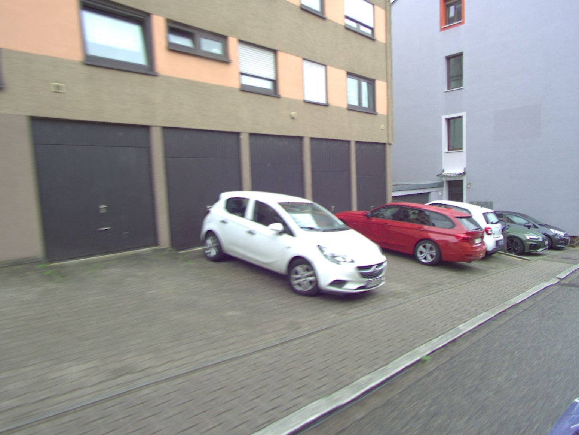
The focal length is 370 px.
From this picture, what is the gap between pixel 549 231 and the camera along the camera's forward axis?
1568 cm

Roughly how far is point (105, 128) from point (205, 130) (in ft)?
7.77

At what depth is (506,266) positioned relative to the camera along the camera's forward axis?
1036 centimetres

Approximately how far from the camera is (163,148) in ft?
27.5

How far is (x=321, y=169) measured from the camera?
12.3m

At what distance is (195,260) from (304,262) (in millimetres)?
2678

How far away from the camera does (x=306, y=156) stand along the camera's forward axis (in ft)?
38.3

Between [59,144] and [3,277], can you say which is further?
[59,144]

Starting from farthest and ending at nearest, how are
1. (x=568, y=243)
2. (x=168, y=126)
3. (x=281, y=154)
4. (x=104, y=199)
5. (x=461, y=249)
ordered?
(x=568, y=243)
(x=281, y=154)
(x=461, y=249)
(x=168, y=126)
(x=104, y=199)

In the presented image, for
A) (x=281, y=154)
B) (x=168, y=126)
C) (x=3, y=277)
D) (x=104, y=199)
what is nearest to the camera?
(x=3, y=277)

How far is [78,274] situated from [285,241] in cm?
363

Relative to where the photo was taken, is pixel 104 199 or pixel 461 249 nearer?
pixel 104 199

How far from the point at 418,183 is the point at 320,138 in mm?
8360

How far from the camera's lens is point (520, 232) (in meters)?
13.6

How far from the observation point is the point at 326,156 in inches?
490

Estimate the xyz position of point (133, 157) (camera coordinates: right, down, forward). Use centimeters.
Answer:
(-334, -124, 794)

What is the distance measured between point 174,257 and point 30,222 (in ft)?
8.46

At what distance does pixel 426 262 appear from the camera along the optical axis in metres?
9.49

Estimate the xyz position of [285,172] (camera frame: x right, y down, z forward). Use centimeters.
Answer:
(-11, -130, 1117)

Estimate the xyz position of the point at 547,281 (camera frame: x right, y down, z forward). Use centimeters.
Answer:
(569, 136, 821)

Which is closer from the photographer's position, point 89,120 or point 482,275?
point 89,120

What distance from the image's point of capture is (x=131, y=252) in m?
7.86

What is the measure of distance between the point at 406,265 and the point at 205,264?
4.79 meters
